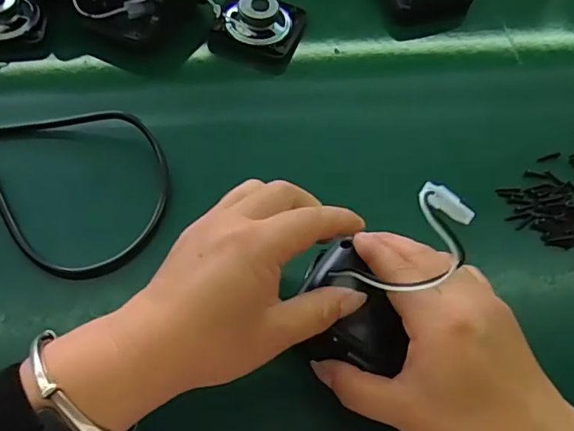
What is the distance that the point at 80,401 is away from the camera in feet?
0.664

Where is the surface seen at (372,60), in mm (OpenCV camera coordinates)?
(71, -130, 439)

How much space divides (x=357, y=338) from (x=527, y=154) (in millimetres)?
218

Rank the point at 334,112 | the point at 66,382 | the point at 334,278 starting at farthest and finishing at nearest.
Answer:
1. the point at 334,112
2. the point at 334,278
3. the point at 66,382

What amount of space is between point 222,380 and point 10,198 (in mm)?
217

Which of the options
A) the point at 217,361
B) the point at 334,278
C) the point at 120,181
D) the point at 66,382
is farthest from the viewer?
the point at 120,181

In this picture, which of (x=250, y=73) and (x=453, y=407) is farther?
(x=250, y=73)

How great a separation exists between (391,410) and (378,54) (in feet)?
0.996

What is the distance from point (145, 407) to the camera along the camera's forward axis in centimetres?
21.5

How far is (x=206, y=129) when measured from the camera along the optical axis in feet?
1.281

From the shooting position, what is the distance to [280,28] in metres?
0.438

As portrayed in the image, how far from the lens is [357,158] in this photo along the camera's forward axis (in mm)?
397

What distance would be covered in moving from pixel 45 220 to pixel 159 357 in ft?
0.575

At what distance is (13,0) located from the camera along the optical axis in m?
0.415

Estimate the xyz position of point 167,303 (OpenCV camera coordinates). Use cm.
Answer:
(-5.2, 3.9, 21.7)

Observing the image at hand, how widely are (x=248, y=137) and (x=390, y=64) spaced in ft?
0.465

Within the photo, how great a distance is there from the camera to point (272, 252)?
224 mm

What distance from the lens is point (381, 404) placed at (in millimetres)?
252

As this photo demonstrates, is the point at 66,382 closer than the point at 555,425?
Yes

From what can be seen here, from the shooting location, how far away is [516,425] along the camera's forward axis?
0.224 m

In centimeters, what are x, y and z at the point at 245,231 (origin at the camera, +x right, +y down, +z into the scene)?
(-1.9, 0.7, 22.6)

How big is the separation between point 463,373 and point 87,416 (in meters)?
0.165

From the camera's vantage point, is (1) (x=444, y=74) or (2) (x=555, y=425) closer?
(2) (x=555, y=425)
